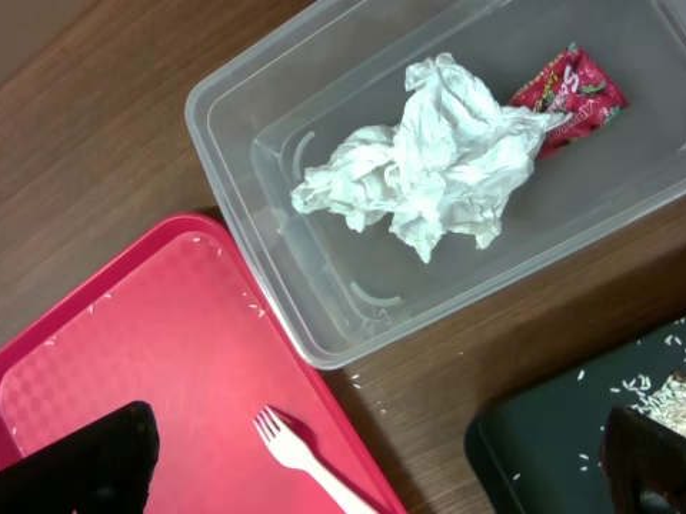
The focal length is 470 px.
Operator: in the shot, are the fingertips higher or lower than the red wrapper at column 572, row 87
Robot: lower
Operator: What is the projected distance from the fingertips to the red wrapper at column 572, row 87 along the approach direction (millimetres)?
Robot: approximately 254mm
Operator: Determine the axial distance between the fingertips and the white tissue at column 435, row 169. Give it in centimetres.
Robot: approximately 22.8cm
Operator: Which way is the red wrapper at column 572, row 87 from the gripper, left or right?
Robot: right
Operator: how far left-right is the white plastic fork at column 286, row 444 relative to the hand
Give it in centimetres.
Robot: left 7.2cm
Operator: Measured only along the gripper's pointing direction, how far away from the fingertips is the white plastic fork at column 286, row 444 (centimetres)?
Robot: approximately 19.1cm
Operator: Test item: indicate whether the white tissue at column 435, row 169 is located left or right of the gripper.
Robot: right
